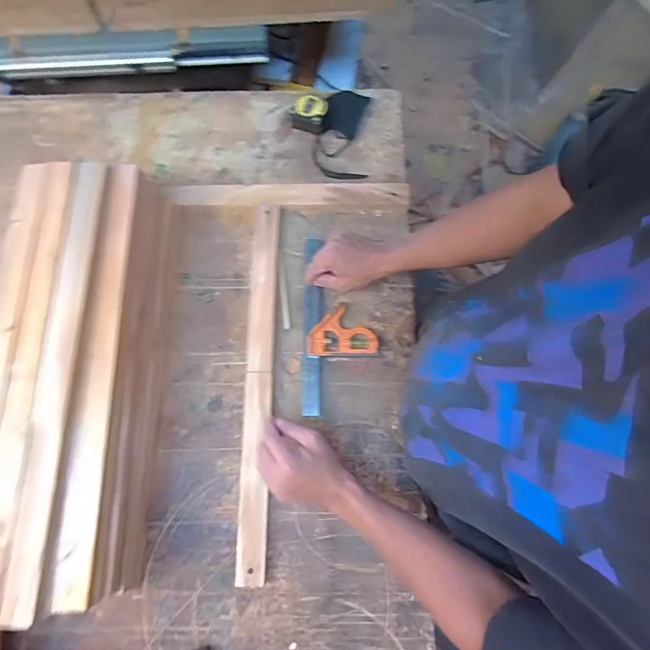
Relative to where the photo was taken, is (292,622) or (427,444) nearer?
(427,444)

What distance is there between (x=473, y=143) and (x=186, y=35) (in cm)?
145.2

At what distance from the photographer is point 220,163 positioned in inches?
30.69

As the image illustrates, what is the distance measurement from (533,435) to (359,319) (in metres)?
0.413

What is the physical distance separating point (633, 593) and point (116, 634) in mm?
651

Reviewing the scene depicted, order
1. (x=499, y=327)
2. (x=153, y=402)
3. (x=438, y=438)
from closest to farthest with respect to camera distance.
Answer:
1. (x=499, y=327)
2. (x=438, y=438)
3. (x=153, y=402)

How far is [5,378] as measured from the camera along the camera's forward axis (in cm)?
52.6

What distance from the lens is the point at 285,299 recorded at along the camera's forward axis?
0.702 metres

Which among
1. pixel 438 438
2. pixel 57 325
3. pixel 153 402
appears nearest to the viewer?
pixel 438 438

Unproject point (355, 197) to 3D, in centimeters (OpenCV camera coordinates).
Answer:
(5.6, -23.1, 74.1)

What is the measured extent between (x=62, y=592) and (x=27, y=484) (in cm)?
13.3

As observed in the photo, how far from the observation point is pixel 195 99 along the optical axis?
82.7 centimetres

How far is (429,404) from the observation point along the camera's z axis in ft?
1.451

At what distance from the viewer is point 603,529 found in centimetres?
22.6

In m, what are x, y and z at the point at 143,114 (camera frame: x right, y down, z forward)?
(-0.365, -0.423, 0.820)

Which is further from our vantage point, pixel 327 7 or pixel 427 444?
pixel 327 7

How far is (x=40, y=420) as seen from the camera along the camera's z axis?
52.9 centimetres

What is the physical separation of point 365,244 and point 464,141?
1604mm

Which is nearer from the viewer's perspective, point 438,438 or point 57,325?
point 438,438

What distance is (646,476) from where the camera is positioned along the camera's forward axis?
0.684ft

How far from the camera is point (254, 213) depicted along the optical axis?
0.753 metres

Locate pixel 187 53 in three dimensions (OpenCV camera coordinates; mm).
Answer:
(-291, -575, 864)

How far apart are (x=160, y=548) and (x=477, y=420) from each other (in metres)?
0.509
